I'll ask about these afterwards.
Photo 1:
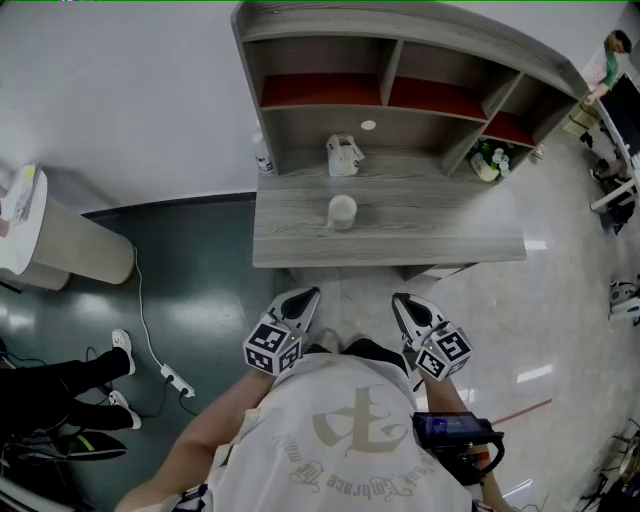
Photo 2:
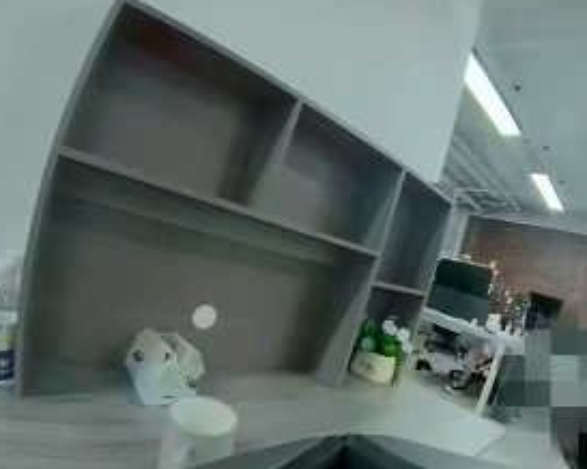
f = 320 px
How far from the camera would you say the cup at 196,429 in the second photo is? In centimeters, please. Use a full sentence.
The range from the camera to the cup at 196,429 in the second photo is 32.0 cm.

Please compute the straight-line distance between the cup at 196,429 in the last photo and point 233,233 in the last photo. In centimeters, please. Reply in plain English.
Straight-line distance, the cup at 196,429 in the last photo to point 233,233 in the last photo: 40.4 cm.

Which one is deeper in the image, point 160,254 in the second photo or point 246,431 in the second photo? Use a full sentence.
Of point 246,431 in the second photo and point 160,254 in the second photo, the one farther from the camera is point 160,254 in the second photo.

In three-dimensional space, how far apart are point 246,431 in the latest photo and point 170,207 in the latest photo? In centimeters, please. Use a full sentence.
The estimated distance from point 170,207 in the latest photo to point 246,431 in the latest photo is 40.8 cm.

